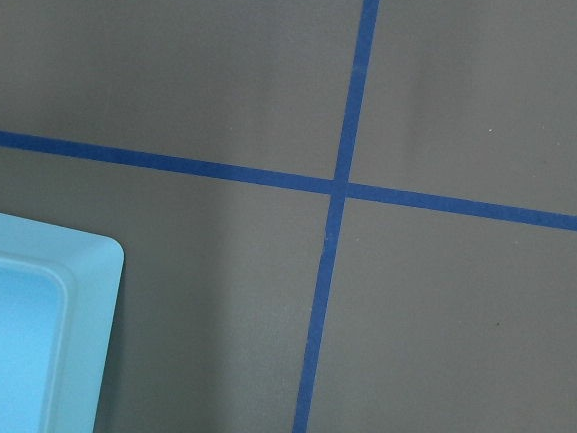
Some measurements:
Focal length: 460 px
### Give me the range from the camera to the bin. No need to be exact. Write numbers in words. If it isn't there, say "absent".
Twenty-six centimetres

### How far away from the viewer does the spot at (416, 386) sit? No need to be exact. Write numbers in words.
Thirty-three centimetres

